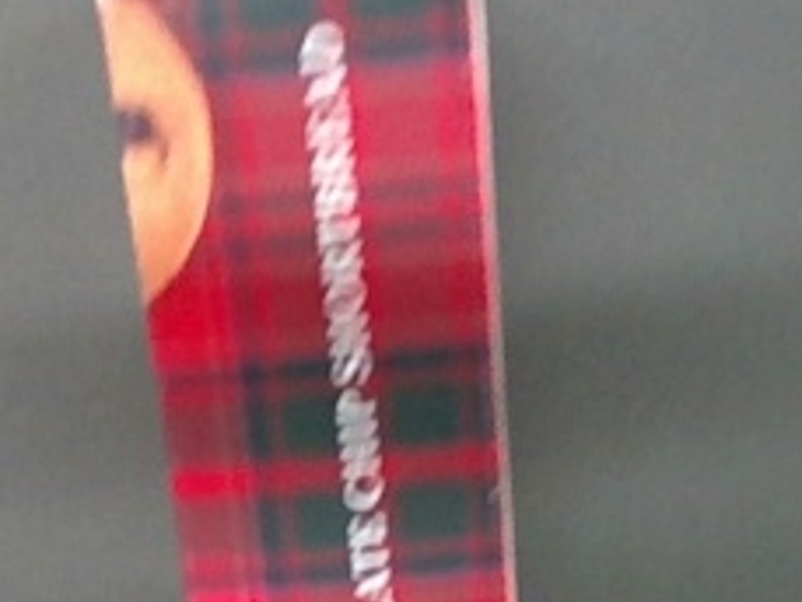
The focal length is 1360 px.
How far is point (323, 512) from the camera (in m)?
0.175
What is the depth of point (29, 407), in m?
0.271
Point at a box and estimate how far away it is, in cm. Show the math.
Location: (323, 498)
Endpoints: (181, 542), (513, 524)
Size in the image = √((513 - 181)² + (542 - 524)²) = 332 px
True size ≈ 4.3 cm
Depth = focal length · true size / size in the image = 1360 · 4.3 / 332 = 17.6 cm
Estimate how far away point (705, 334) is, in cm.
26.6
